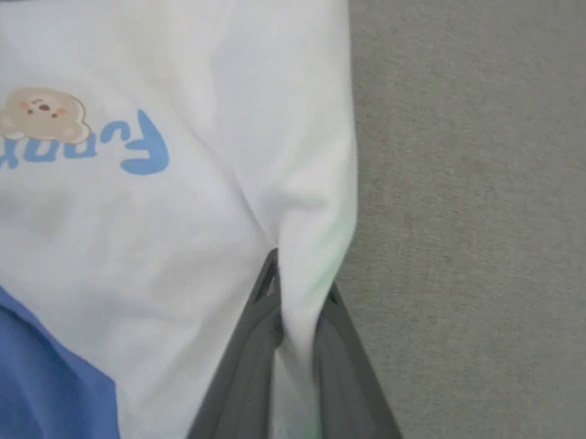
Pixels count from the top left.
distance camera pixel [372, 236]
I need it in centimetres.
15.2 centimetres
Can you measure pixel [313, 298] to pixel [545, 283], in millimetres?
170 millimetres
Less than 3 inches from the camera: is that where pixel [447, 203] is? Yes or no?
no
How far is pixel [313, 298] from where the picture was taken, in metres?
0.078 metres
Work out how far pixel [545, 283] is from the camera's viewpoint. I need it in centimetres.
17.1 centimetres
